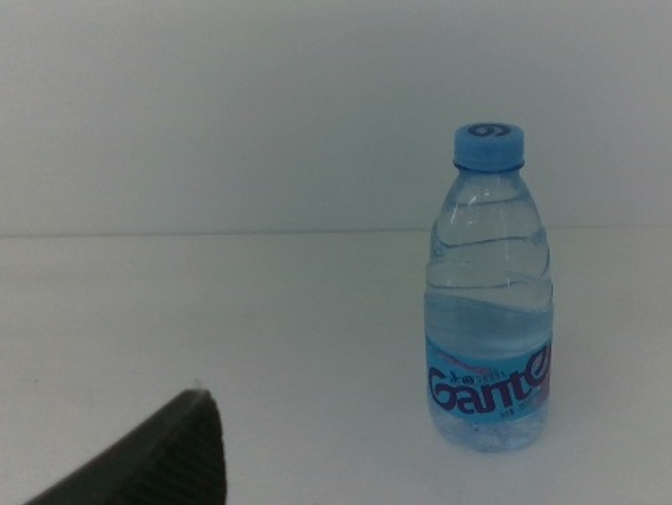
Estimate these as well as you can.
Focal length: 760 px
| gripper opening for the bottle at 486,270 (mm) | 62 |
